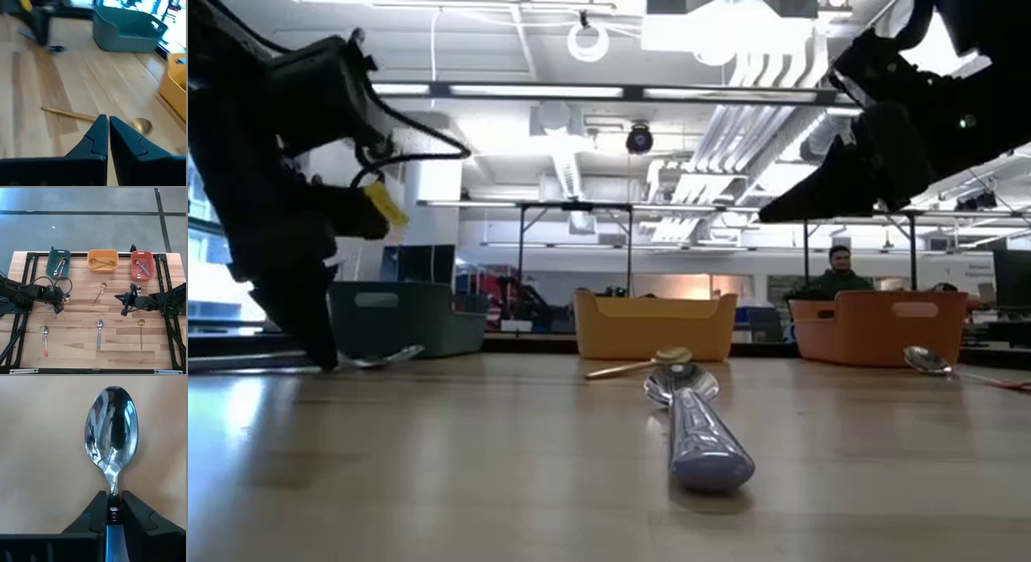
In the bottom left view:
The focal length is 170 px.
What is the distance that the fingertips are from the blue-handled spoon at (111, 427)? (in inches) 1.8 inches.
